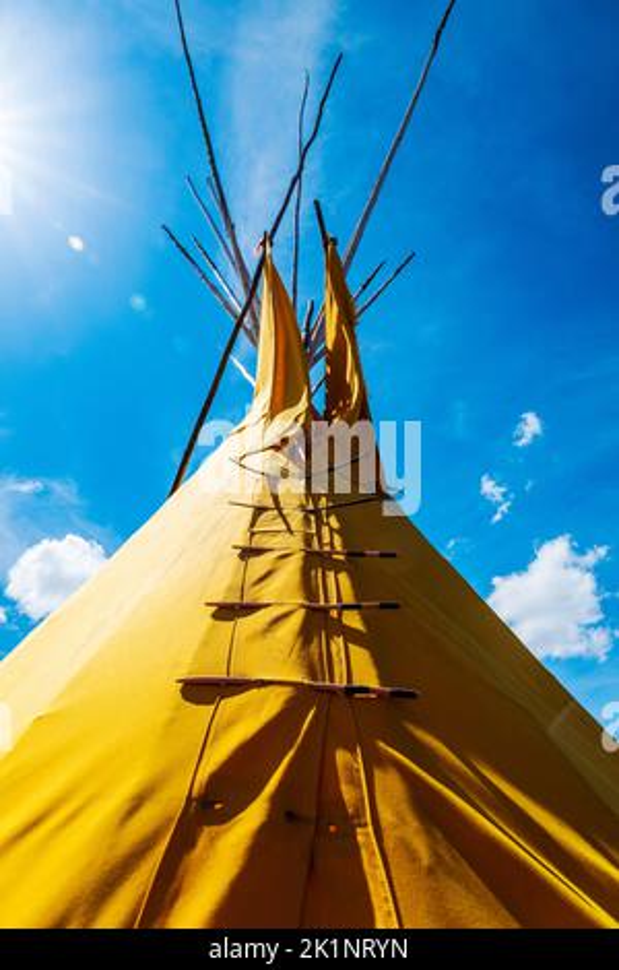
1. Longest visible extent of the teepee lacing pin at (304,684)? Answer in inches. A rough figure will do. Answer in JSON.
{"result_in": 15}
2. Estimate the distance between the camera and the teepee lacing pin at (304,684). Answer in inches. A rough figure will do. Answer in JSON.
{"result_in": 42}
